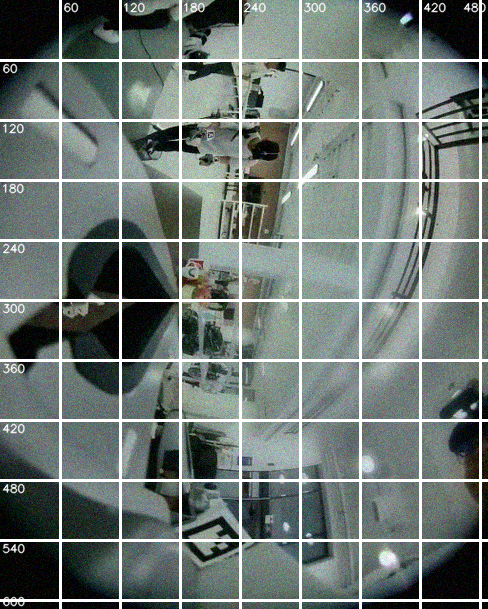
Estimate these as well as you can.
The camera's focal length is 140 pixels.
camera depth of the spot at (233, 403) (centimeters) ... 407
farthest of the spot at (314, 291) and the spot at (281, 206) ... spot at (281, 206)
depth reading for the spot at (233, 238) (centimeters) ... 527
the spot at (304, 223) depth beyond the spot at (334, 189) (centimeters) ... 134
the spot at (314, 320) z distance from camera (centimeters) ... 240
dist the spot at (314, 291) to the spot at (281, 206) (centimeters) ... 403
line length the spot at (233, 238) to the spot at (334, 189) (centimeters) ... 392
